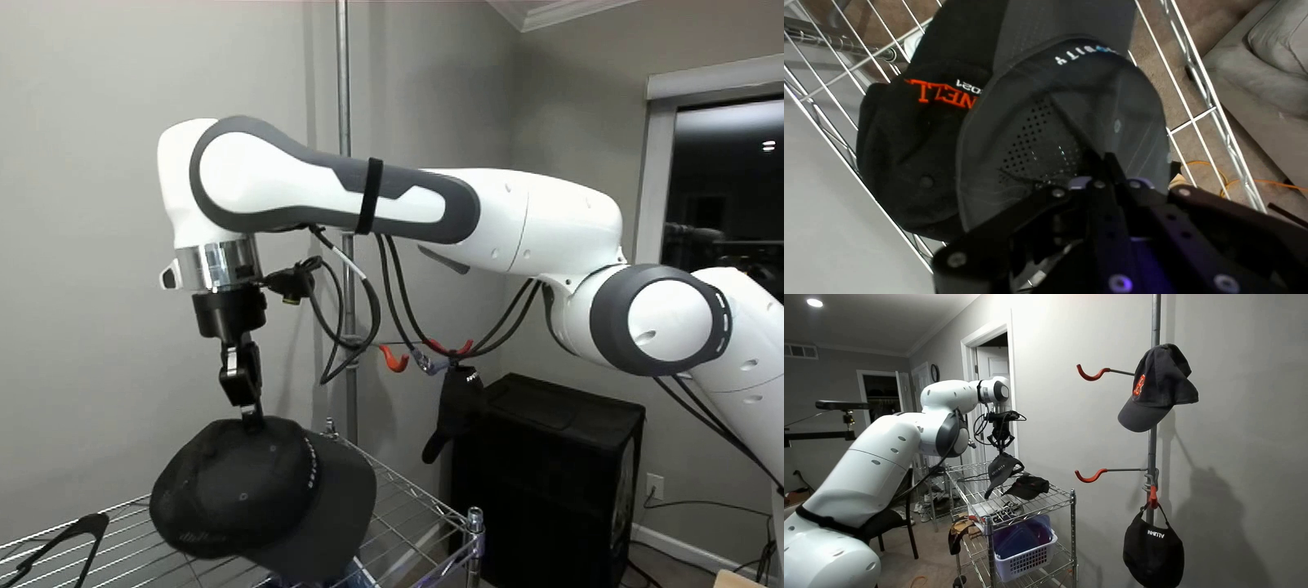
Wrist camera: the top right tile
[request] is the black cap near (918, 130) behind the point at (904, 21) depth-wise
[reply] Nope
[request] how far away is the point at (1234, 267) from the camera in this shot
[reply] About 7.4 cm
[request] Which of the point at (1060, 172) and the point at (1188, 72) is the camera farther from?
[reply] The point at (1188, 72)
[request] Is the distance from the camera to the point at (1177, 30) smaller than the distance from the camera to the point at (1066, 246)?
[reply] Nope
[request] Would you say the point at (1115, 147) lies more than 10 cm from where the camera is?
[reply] Yep
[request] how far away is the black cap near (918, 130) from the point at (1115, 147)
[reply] About 21.3 cm
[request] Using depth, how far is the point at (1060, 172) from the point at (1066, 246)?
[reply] About 5.7 cm
